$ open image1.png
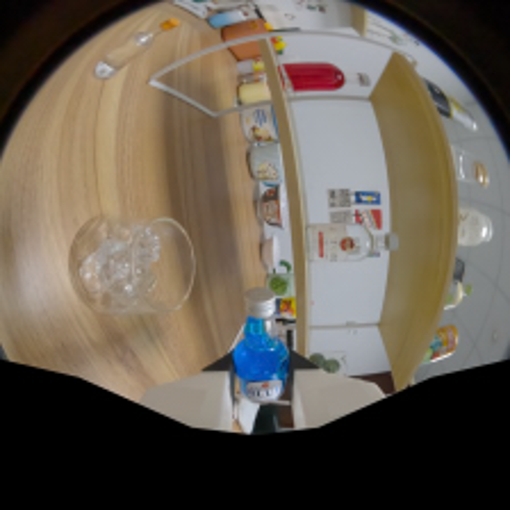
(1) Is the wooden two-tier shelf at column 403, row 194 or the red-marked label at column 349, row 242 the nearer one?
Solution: red-marked label
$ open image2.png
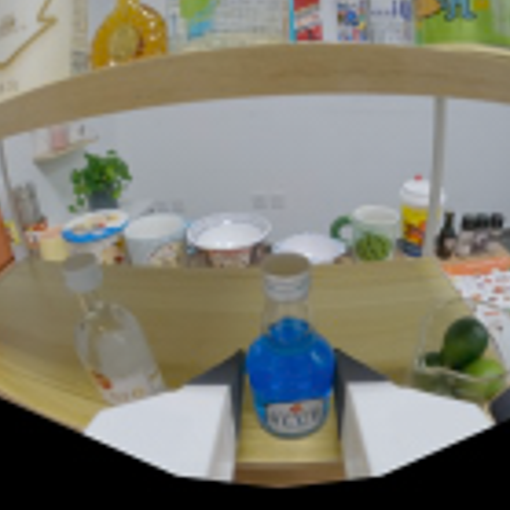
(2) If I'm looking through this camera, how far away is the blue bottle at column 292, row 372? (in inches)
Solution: 5.0
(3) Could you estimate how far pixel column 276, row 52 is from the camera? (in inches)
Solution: 2.1
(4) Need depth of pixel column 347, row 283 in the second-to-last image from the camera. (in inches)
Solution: 79.4
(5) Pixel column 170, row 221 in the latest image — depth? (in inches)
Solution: 23.8
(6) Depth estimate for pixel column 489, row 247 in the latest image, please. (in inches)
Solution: 21.5
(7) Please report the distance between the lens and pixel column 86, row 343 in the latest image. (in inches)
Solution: 5.3
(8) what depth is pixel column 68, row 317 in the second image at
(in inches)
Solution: 9.7
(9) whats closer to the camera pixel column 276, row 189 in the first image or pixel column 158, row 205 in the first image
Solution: pixel column 158, row 205 in the first image
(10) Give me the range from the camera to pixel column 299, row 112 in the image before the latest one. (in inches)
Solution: 62.4
